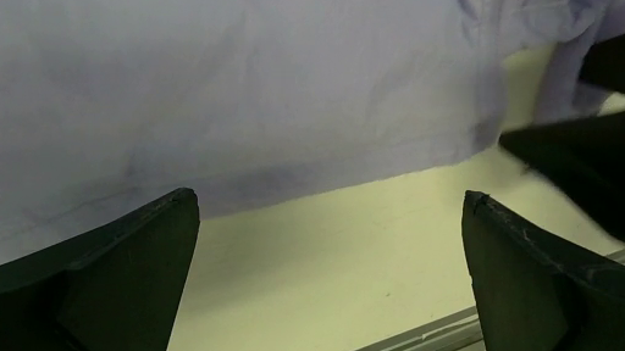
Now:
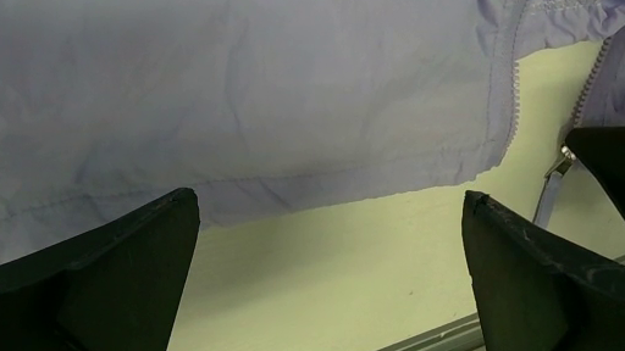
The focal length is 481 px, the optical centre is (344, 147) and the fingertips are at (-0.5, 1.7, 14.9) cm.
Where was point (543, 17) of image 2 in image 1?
[519, 23]
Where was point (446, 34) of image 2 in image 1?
[431, 33]
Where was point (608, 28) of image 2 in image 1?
[576, 29]
